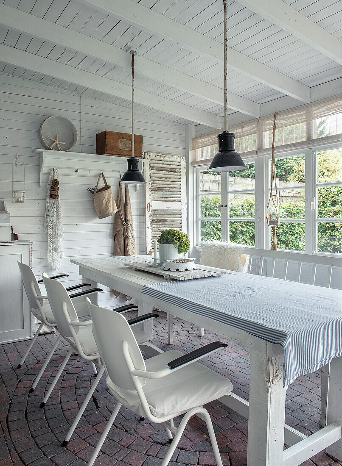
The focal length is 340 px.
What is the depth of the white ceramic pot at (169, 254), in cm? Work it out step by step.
Edges: (164, 243), (164, 263)
True size: about 16.6 cm
Size in the image = 263 - 243 = 20 px
Distance = focal length * true size / size in the image = 340 * 16.6 / 20 = 282.2 cm
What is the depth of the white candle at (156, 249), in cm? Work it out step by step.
Edges: (155, 238), (156, 259)
True size: about 17.6 cm
Size in the image = sqrt((156 - 155)^2 + (259 - 238)^2) = 21 px
Distance = focal length * true size / size in the image = 340 * 17.6 / 21 = 285.0 cm
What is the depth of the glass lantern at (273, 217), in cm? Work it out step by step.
Edges: (272, 206), (272, 226)
True size: about 23.6 cm
Size in the image = 226 - 206 = 20 px
Distance = focal length * true size / size in the image = 340 * 23.6 / 20 = 401.2 cm
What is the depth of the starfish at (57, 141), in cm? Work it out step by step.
Edges: (48, 135), (62, 150)
True size: about 24.5 cm
Size in the image = sqrt((62 - 48)^2 + (150 - 135)^2) = 21 px
Distance = focal length * true size / size in the image = 340 * 24.5 / 21 = 396.7 cm
